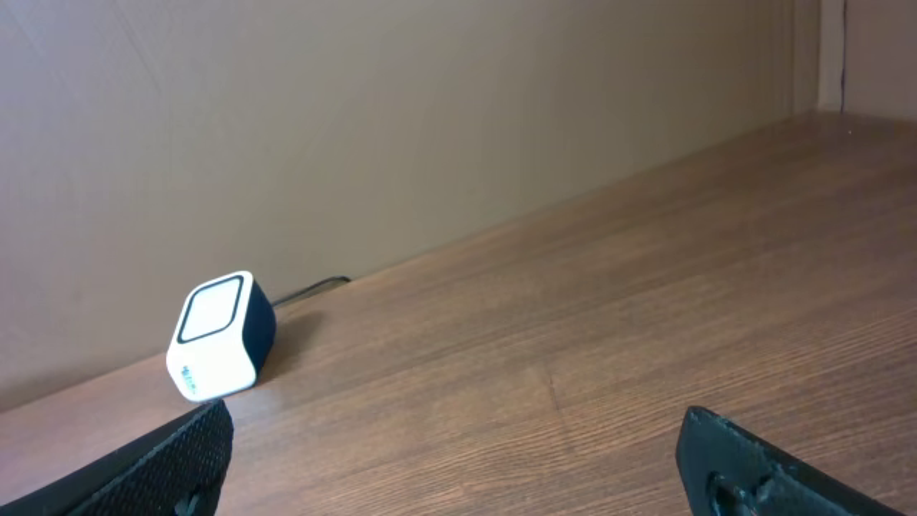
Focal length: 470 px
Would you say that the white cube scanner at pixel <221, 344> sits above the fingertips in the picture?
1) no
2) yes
2)

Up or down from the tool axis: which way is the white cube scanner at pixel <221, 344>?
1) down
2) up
1)

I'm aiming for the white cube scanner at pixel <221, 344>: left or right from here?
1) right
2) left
2)

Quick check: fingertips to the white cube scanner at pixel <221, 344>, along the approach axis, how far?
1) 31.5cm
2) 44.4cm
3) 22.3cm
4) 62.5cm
1)

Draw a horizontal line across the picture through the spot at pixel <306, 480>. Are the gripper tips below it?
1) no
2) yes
1)

